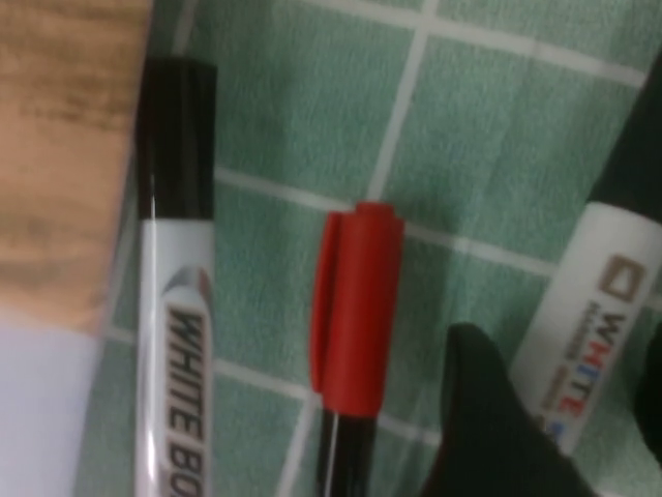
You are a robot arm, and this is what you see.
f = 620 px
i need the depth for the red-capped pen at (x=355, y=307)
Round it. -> 12 cm
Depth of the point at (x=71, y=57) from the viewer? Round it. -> 12 cm
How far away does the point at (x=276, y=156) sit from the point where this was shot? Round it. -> 13 cm
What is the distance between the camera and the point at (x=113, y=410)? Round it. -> 14 cm
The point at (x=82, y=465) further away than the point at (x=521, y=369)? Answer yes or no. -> Yes
